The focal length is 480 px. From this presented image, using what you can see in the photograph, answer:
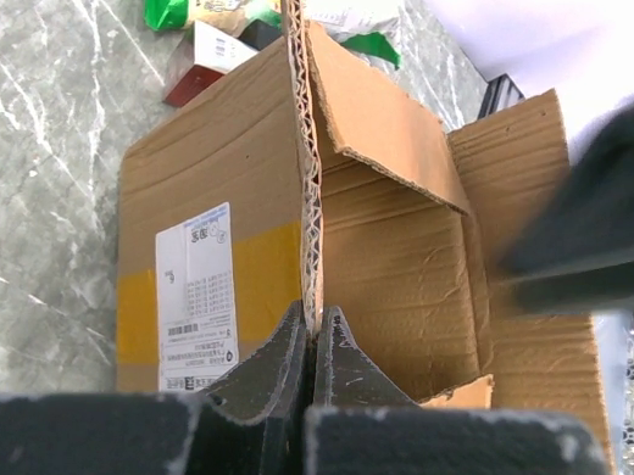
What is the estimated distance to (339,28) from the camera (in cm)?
47.0

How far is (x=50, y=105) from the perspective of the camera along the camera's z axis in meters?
0.344

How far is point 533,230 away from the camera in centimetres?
19.6

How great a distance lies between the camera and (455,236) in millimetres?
322

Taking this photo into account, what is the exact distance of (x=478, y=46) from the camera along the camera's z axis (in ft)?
2.441

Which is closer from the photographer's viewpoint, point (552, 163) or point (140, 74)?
point (552, 163)

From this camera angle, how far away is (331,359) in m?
0.096

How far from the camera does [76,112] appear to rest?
13.92 inches

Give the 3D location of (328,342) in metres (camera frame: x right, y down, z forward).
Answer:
(0.003, 0.024, 0.106)

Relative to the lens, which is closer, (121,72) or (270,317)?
(270,317)

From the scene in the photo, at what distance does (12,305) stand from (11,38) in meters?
0.183

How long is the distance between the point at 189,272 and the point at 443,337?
17.2cm

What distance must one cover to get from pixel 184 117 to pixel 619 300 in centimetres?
24.7

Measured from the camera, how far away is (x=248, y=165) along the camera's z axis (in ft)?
0.780

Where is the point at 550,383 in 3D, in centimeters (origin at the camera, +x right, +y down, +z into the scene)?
(13.8, 8.6, 27.2)

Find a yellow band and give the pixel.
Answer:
(265, 270)

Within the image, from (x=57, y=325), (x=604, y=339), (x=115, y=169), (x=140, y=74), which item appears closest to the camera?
(x=57, y=325)

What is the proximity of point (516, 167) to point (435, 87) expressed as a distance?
1.254 feet
